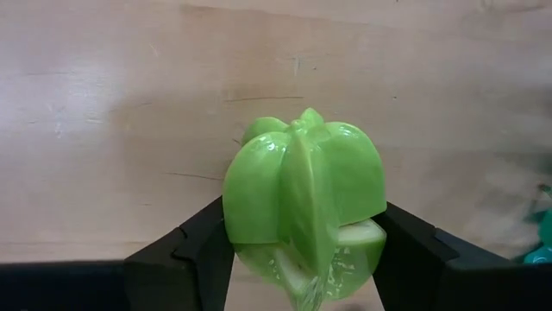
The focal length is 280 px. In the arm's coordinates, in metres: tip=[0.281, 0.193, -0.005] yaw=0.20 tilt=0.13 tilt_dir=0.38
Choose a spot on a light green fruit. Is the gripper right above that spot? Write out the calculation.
Light green fruit: at (304, 207)
Spot straight below the gripper: (303, 207)
Offset right in the picture: about -0.007 m
Offset up in the picture: about 0.017 m
Picture right, in the arm's axes = (cos(yaw), sin(yaw)) = (cos(0.20), sin(0.20)) = (0.980, 0.199)
Picture up, in the arm's axes = (-sin(yaw), cos(yaw)) = (-0.199, 0.980)
Move = offset right * picture right + offset up * picture up = -0.007 * (0.980, 0.199) + 0.017 * (-0.199, 0.980) = (-0.010, 0.015) m
New position = tip + move = (0.281, 0.193) + (-0.010, 0.015) = (0.271, 0.208) m
Distance to move = sqrt((-0.010)^2 + 0.015^2) = 0.018 m
Lined up (within 0.02 m)? 0.018 < 0.02, so yes
